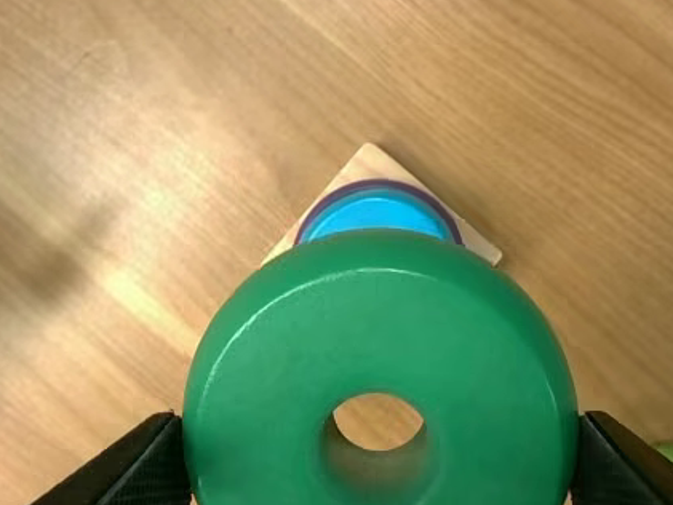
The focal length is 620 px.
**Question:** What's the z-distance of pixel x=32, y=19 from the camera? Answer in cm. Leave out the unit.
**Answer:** 31.5

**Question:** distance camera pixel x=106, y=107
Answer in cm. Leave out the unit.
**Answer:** 31.5

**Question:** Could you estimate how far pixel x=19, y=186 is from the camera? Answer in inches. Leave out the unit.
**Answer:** 12.6

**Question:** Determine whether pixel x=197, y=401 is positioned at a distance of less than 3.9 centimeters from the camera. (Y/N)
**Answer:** N.

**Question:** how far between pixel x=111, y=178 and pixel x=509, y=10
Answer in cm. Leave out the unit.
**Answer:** 21.6

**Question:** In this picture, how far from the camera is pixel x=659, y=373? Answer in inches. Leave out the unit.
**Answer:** 12.0

